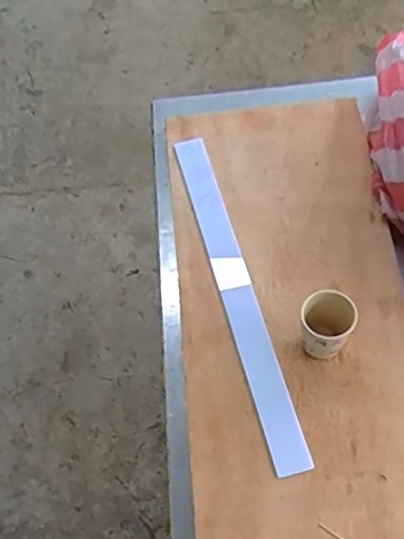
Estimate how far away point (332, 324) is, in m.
0.758
